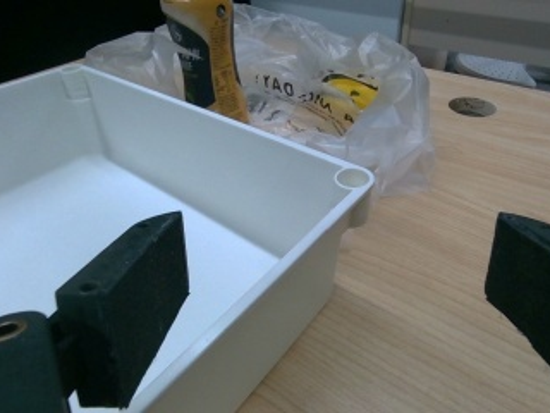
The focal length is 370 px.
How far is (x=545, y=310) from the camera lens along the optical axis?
0.241 feet

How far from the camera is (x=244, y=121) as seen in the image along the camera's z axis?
38.1 cm

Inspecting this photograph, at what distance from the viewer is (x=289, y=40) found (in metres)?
0.410

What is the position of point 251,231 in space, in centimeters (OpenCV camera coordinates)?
(-1.5, 1.7, 25.6)

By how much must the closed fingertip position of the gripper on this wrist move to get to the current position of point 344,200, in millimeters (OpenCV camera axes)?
(13, -9, 52)

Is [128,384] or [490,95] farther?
[490,95]

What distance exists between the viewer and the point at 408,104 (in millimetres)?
263

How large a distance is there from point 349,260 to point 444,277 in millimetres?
60

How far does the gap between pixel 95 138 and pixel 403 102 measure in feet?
0.890

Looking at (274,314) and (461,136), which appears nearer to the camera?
(274,314)

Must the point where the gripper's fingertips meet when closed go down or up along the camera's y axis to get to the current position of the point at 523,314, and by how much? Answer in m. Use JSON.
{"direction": "down", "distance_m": 0.018}

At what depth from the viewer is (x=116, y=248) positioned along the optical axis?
0.080m

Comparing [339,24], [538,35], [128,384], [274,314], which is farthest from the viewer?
[339,24]

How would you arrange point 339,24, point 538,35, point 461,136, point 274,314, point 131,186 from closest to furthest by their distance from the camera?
1. point 274,314
2. point 131,186
3. point 461,136
4. point 538,35
5. point 339,24

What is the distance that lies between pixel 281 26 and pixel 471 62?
5.507 ft

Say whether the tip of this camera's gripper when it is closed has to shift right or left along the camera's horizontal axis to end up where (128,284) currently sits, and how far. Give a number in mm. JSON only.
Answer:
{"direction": "left", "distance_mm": 45}

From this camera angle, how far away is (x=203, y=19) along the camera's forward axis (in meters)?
0.309

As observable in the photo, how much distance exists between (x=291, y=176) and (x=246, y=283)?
0.241ft

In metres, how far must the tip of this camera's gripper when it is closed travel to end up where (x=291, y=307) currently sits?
0.074

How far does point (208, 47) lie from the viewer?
325 millimetres

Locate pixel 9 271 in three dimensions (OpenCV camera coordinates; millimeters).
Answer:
(-174, 42, 258)

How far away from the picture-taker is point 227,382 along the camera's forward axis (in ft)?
0.497

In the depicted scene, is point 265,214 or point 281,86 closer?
point 265,214

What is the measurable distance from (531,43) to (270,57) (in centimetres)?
118.2

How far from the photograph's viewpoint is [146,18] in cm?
68.9

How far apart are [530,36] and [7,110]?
1.417 meters

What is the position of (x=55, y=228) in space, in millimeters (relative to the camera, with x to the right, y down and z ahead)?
(-161, 16, 288)
